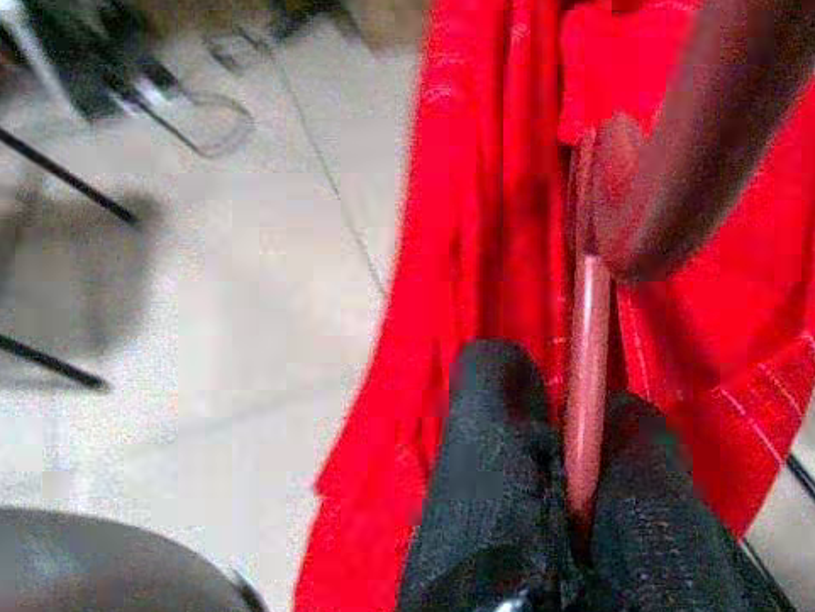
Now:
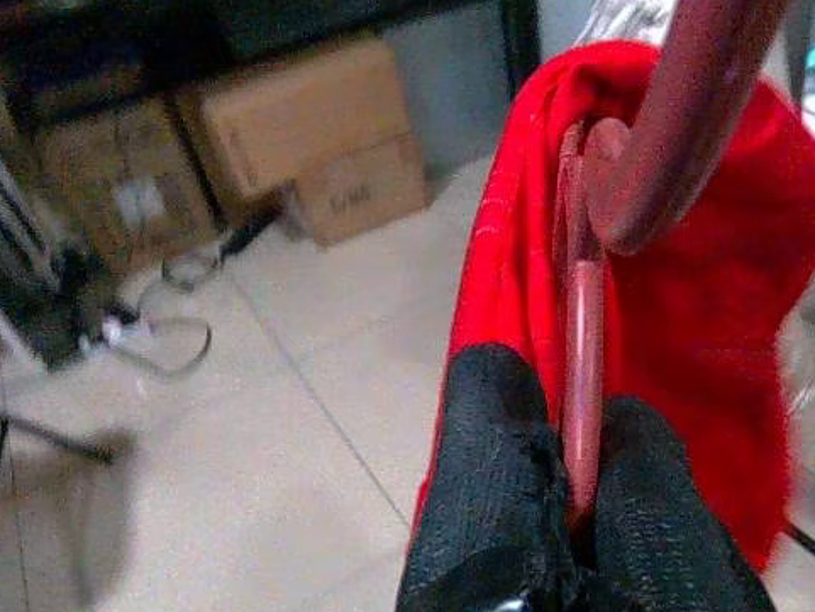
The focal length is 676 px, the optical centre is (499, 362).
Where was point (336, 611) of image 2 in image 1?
[327, 400]
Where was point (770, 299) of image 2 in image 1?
moved
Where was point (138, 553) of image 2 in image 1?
[151, 311]
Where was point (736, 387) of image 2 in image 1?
moved
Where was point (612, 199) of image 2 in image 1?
on the gripper
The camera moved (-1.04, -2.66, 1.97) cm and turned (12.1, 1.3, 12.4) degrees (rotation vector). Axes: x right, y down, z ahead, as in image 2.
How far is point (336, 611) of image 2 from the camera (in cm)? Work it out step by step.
In image 1: (327, 400)
Lens distortion: small
Without the rotation = (327, 400) rotated by (-12.1, -1.3, -12.4) degrees = (332, 587)
Disparity in y = 587 - 611 = -24 px
Pixels from centre = 587 - 362 = 225 px
Depth = (focal length × move down - pixels from centre × move ahead) / disparity = (676 × (-2.66) - 225 × 1.97) / (-24) = (-1798.16 - 443.25) / (-24) = -2241.41 / (-24) = 93.4 cm
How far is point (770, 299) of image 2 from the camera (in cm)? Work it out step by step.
In image 1: it moved, so can't triangulate
Estimated depth ≈ 14.3 cm
